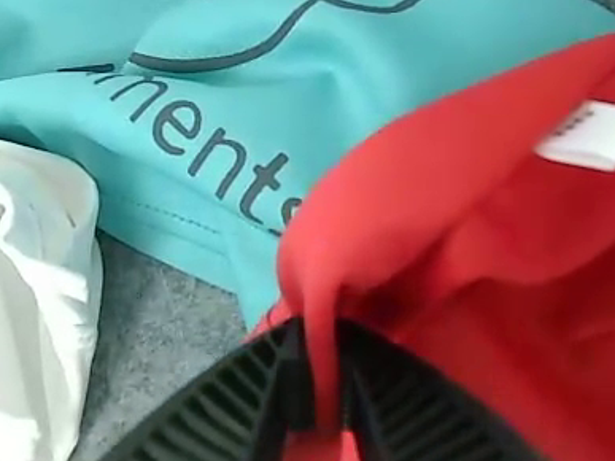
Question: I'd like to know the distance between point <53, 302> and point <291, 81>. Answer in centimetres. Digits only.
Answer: 8

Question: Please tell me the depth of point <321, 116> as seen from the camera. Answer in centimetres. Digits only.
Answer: 16

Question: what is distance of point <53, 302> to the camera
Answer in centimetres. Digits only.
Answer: 18

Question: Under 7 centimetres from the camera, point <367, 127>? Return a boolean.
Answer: False

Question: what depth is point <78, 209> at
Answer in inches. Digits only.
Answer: 8

